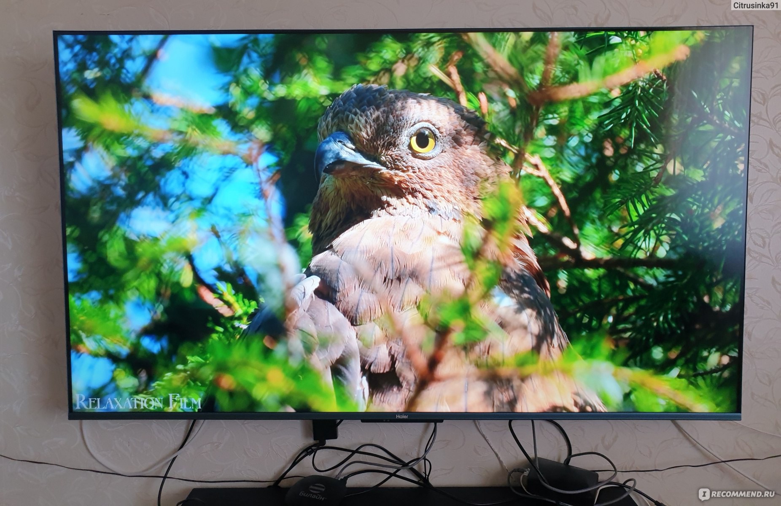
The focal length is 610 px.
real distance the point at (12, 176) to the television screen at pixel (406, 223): 0.90 m.
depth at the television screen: 1.27 m.
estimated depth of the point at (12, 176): 1.38 m.
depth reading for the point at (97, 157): 1.28 m.
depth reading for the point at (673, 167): 1.26 m.
